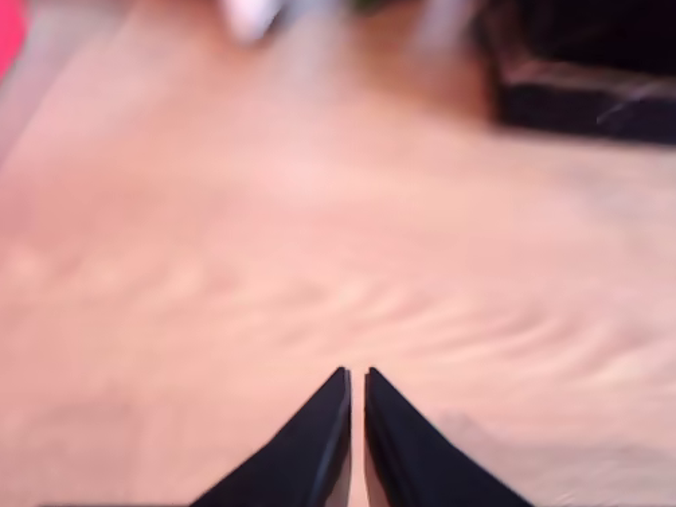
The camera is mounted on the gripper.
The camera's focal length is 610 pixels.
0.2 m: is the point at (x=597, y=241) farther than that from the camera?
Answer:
Yes.
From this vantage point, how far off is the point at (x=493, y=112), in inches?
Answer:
12.8 in.
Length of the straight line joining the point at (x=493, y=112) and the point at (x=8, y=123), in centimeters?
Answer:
24.5 cm.
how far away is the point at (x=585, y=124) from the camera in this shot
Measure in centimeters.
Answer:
30.2 cm.
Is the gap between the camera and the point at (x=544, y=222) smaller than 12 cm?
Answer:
No.
